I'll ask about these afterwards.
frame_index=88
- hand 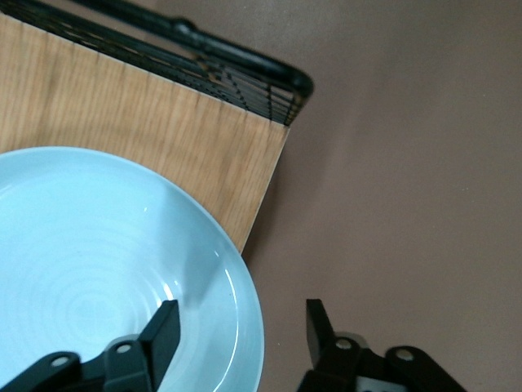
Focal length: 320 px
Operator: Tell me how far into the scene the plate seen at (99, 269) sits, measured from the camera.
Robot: That's 16.1cm.
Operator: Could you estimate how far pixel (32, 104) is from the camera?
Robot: Pixel (32, 104) sits about 15.0cm away.
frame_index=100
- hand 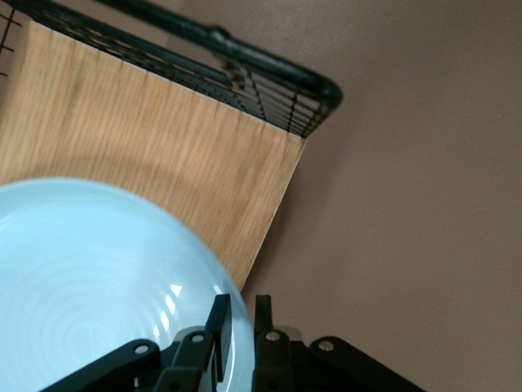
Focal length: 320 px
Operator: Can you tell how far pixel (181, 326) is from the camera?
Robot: Roughly 16.0cm.
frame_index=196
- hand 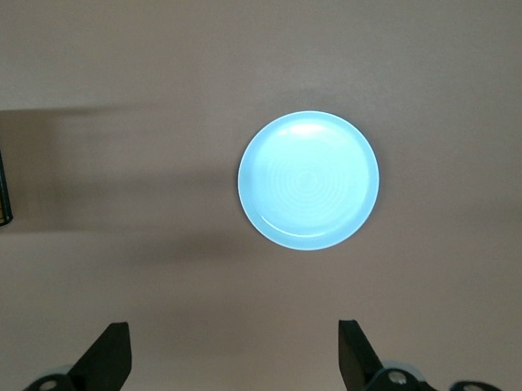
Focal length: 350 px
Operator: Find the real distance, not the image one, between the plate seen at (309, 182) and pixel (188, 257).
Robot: 20.1cm or so.
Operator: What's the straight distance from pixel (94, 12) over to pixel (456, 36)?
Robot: My estimate is 46.0cm.
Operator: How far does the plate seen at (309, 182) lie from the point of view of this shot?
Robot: It's about 47.9cm away.
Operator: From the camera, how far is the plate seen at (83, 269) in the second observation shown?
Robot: About 16.1cm.
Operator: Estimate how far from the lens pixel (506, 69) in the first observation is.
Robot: Around 29.1cm.
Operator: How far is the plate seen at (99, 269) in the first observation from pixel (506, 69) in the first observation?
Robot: Best guess: 37.1cm.
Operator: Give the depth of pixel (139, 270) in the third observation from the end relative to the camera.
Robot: The depth is 16.0cm.
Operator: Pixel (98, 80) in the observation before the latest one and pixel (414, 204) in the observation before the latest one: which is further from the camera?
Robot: It would be pixel (414, 204) in the observation before the latest one.
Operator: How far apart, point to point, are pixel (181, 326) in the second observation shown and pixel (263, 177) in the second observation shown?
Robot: My estimate is 8.6cm.
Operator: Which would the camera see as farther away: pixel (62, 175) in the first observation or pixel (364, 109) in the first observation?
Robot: Pixel (364, 109) in the first observation is further.
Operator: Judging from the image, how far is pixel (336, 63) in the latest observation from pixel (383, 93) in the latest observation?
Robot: About 7.2cm.
